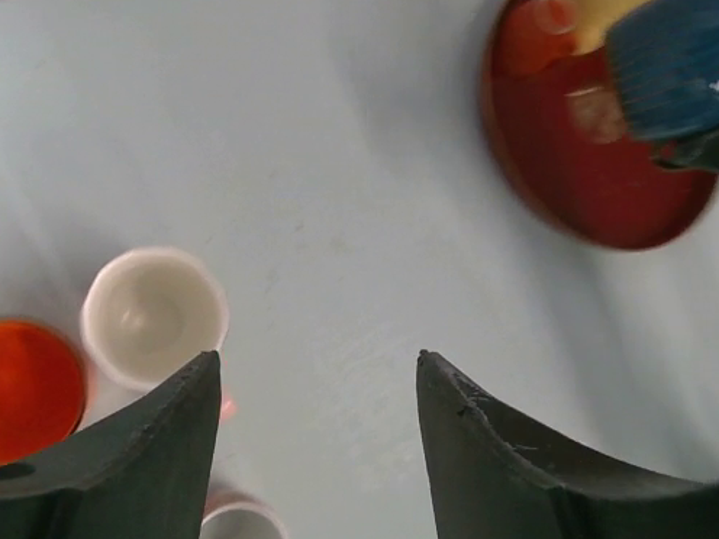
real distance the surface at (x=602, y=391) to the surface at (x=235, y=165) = 41.1cm.
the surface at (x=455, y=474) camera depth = 10.5cm.
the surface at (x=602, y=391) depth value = 56.5cm.
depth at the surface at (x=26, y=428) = 37.7cm.
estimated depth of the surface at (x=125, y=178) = 43.2cm.
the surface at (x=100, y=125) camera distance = 43.1cm.
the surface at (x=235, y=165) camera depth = 46.5cm.
